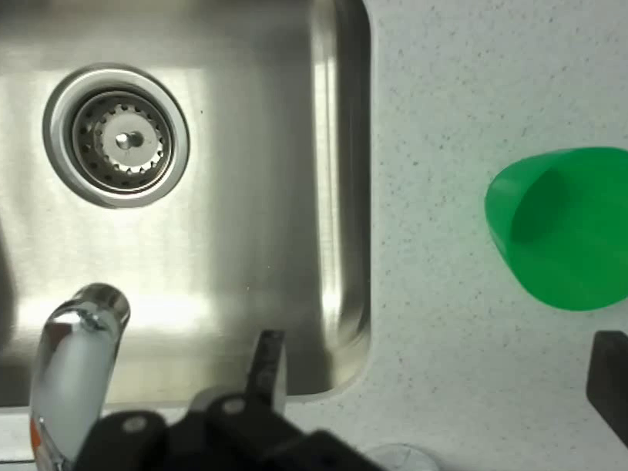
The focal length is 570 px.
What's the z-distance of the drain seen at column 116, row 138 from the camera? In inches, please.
approximately 19.3 inches
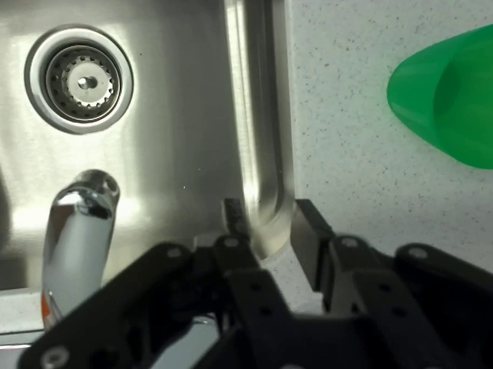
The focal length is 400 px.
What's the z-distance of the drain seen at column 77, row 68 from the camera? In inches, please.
approximately 17.9 inches
